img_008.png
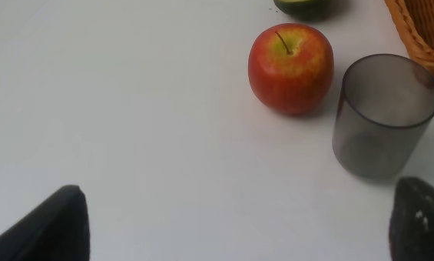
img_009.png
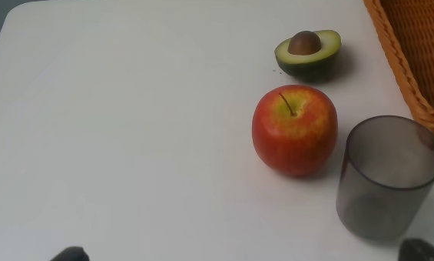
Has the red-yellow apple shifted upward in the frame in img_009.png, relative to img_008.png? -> no
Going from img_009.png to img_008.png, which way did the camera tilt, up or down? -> down
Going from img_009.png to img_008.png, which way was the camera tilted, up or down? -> down
